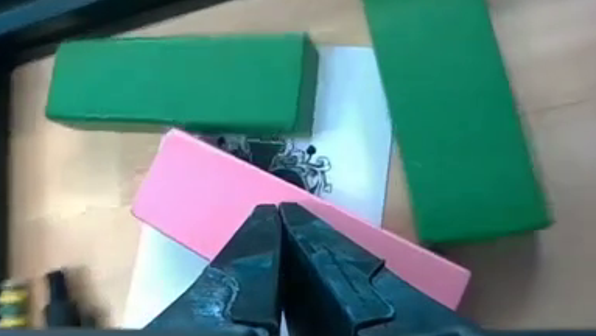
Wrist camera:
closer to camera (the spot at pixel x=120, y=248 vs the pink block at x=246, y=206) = the pink block at x=246, y=206
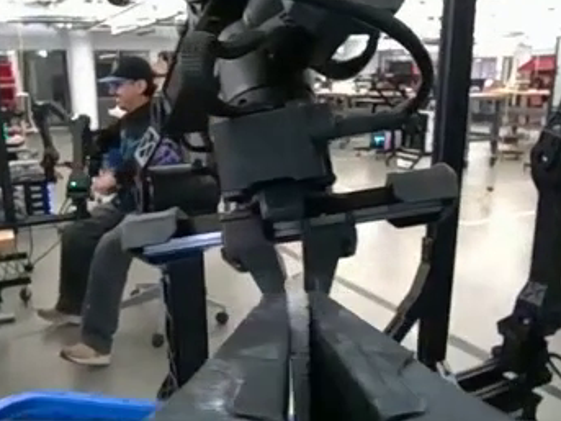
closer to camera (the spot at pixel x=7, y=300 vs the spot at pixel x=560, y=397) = the spot at pixel x=560, y=397
